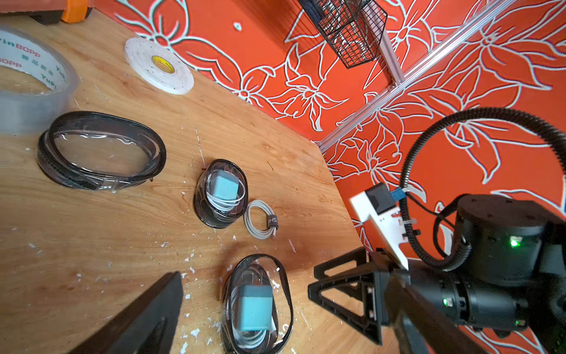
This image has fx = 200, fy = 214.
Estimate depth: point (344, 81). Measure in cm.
approx. 70.5 centimeters
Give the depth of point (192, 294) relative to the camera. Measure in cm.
approx. 23.1 centimeters
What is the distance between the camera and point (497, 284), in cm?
approx. 18.4 centimeters
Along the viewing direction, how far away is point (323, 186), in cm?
approx. 69.6 centimeters
